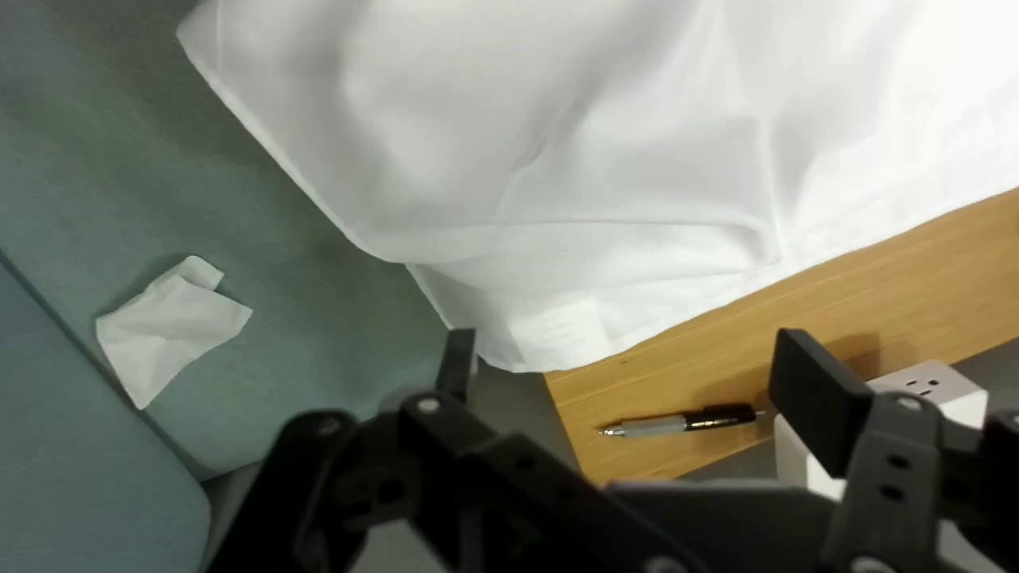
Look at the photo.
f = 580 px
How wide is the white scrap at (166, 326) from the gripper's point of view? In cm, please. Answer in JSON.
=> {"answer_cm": 12.7}
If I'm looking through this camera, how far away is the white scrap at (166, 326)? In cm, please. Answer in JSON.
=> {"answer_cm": 60.1}
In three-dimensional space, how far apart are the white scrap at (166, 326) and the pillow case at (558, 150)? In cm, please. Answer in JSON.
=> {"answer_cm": 48.4}
